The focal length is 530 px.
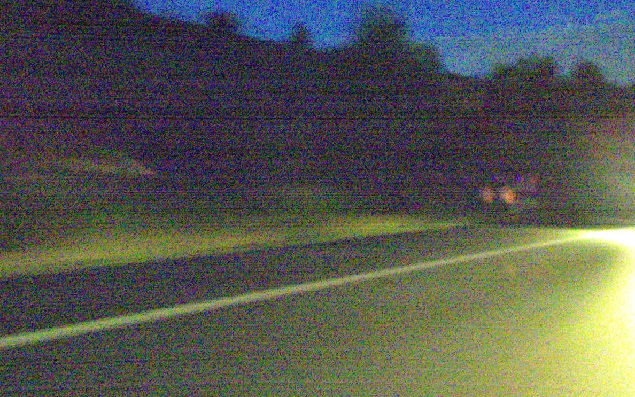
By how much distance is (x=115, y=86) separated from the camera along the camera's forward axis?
18.2 metres

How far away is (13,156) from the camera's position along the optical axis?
12974 mm

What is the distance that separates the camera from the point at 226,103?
20424 mm

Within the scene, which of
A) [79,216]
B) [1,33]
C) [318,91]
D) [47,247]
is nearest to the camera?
[47,247]

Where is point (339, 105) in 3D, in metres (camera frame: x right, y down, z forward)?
(1.05, -4.33, 25.41)

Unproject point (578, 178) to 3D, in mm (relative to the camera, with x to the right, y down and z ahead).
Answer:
(14039, -1067, 28619)

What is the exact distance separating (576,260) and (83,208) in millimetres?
10017

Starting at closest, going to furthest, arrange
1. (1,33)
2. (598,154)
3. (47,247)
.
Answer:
(47,247) < (1,33) < (598,154)

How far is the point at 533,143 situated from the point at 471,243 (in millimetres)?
22563

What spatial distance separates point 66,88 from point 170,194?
20.9 feet

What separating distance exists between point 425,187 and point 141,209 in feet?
37.1

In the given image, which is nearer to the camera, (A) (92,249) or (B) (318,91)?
(A) (92,249)

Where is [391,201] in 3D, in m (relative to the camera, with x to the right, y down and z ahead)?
(2.48, 0.08, 17.82)

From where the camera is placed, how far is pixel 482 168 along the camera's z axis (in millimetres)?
25228

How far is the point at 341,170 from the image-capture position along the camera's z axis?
738 inches

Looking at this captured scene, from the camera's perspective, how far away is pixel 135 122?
54.1 feet

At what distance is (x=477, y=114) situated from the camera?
3021cm

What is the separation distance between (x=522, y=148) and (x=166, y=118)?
2011 centimetres

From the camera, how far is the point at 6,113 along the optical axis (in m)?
14.3

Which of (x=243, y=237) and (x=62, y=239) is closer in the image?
(x=62, y=239)

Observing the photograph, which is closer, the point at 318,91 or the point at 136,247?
the point at 136,247

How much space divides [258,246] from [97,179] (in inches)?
220

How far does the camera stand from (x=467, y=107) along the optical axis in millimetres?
28928
